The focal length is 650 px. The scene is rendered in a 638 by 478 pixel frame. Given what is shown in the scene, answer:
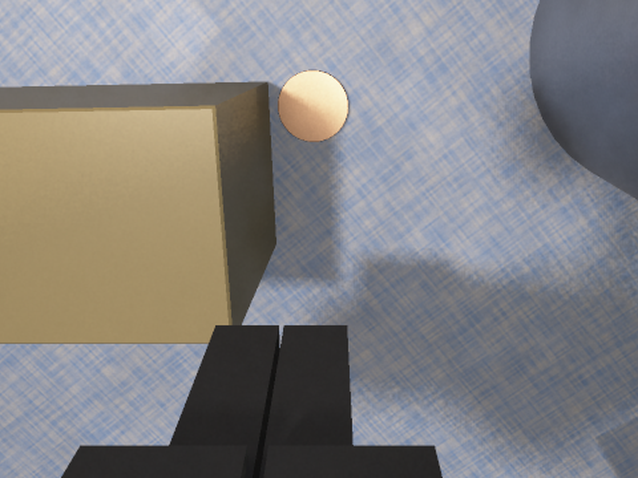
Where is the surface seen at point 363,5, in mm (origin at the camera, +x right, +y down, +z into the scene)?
(14, -72, 201)

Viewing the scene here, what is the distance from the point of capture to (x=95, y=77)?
214 mm

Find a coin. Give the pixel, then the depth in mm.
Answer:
(313, 105), 209 mm

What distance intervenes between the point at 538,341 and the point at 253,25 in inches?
5.72

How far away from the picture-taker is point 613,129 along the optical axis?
14.1cm

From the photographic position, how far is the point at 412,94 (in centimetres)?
20.8

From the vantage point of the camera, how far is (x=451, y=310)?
229 mm

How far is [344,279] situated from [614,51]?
0.121m

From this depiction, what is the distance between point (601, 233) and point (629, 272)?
0.059 ft

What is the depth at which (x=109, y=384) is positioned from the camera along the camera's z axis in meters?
0.247

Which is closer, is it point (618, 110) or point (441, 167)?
point (618, 110)

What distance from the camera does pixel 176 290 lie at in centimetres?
14.9

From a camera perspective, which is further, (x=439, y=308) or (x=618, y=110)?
(x=439, y=308)

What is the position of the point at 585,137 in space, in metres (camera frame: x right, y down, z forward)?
(0.068, -0.026, 0.166)

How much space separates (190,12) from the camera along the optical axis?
206mm

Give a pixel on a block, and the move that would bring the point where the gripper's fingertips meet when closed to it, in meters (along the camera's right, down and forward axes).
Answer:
[88, 211], offset (-0.043, -0.032, 0.009)

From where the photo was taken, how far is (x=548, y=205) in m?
0.216

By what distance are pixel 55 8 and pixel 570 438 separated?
0.232 m
